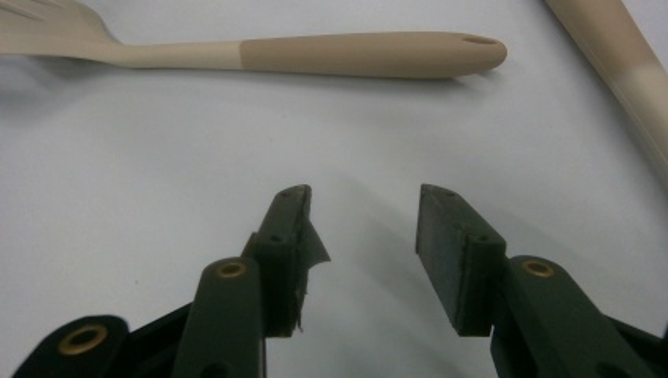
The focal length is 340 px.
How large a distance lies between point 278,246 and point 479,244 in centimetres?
4.1

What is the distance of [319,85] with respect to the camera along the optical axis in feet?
0.55

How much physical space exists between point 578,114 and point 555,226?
52 mm

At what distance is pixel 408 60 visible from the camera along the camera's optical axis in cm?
14.3

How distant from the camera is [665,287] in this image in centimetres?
11.8

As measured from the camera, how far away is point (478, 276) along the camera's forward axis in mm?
71

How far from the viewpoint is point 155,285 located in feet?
0.47

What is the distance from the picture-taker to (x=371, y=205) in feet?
0.47

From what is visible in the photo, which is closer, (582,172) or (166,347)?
(166,347)

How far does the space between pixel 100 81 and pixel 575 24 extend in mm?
238

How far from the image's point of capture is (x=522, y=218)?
0.13 metres

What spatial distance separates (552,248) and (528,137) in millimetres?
47

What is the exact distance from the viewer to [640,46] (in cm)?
12.9

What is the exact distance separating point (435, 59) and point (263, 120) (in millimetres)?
82

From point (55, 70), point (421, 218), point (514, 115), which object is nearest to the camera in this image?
point (421, 218)

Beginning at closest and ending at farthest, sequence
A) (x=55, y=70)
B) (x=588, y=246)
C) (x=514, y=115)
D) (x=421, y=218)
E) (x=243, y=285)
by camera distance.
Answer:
(x=243, y=285) → (x=421, y=218) → (x=588, y=246) → (x=514, y=115) → (x=55, y=70)

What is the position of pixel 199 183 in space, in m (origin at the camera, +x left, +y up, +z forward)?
(0.062, 0.002, 0.158)

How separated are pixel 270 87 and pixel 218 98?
0.03 m

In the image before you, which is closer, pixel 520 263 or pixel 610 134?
pixel 520 263

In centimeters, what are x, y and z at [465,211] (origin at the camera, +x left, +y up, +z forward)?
(-3.2, -0.6, 8.3)

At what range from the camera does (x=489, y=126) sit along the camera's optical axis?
0.15 meters

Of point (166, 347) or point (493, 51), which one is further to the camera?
point (493, 51)

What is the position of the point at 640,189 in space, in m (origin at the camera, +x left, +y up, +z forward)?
(-0.117, 0.000, 0.130)
